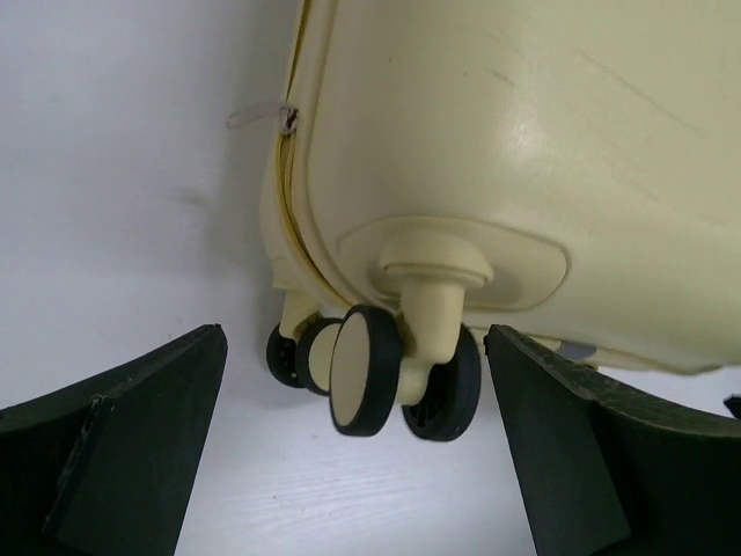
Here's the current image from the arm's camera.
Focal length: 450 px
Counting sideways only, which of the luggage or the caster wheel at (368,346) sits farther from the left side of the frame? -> the luggage
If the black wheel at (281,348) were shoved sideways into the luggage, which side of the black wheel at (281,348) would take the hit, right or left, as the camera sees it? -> right
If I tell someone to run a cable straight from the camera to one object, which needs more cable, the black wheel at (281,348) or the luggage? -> the black wheel
